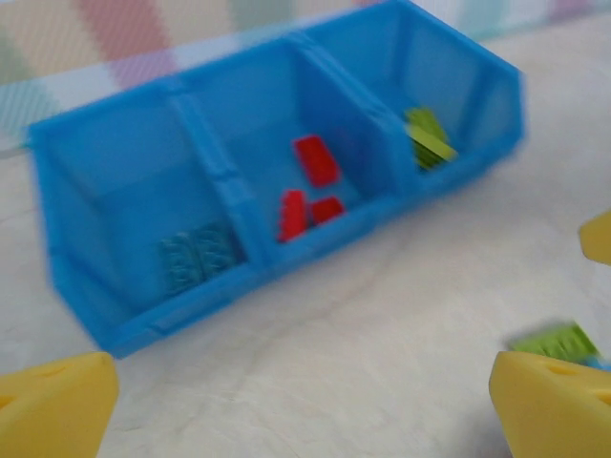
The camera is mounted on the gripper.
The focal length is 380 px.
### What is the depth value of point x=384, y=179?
14.6 in

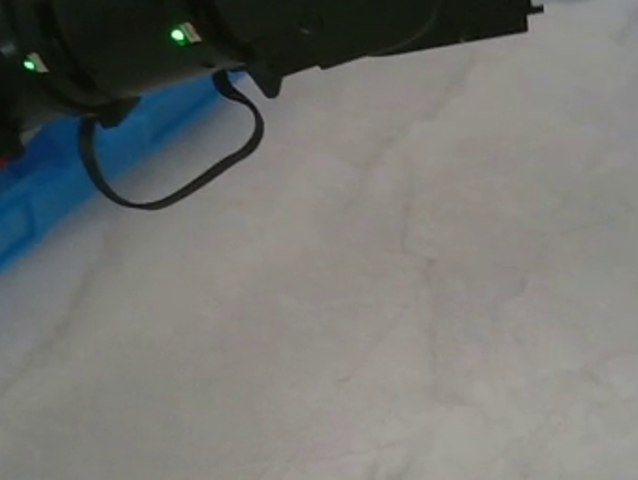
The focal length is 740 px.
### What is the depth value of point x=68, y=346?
15.0 in

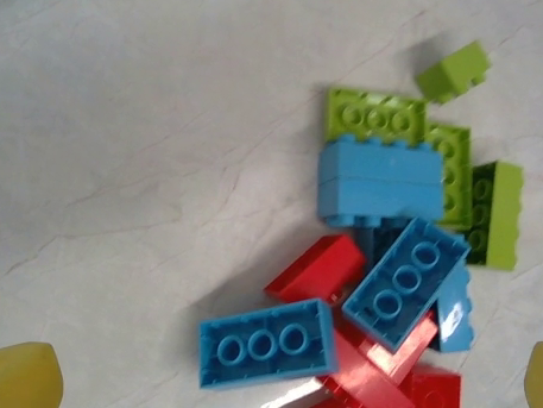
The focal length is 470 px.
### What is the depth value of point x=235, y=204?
10.2 in

